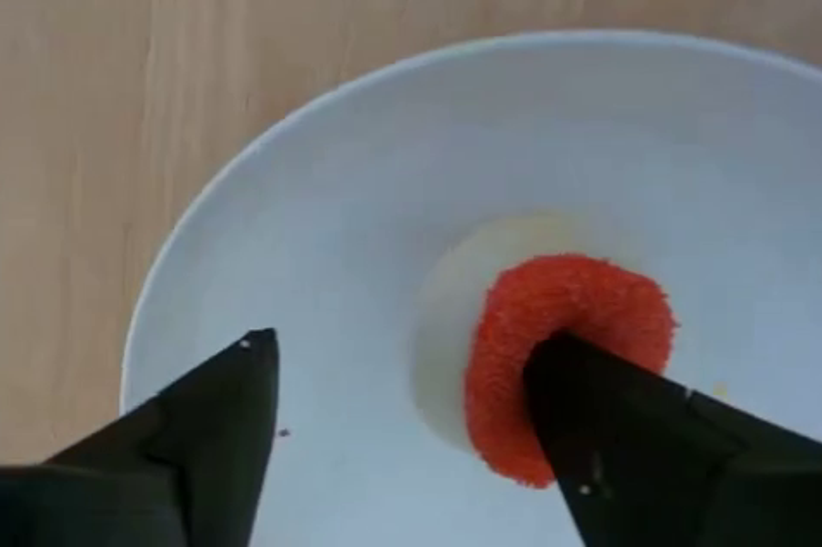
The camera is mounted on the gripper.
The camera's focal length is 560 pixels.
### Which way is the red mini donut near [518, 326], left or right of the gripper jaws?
right

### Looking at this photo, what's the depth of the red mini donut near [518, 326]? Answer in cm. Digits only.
9.9

